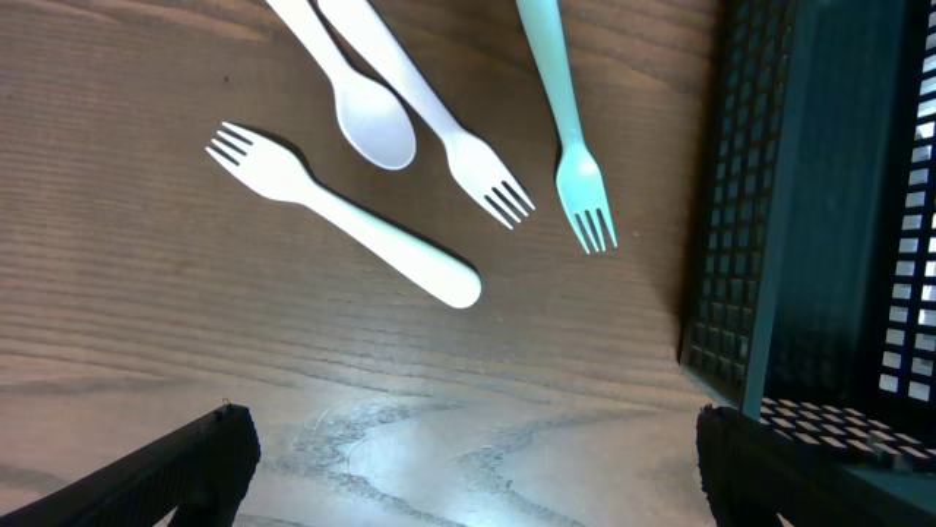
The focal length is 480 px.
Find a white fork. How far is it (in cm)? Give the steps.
Location: (258, 161)
Edge pixels: (218, 136), (474, 301)
Span in the image = √((474 - 218)² + (301 - 136)²) = 305 px
True span ≈ 15.8 cm
Distance = focal length · true span / span in the image = 480 · 15.8 / 305 = 24.9 cm
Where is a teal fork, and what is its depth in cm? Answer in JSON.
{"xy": [579, 183], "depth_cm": 25.7}
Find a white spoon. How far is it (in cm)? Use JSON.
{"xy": [375, 125], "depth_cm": 24.8}
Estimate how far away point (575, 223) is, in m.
0.261
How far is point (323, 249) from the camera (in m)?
0.249
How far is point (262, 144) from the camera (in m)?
0.244
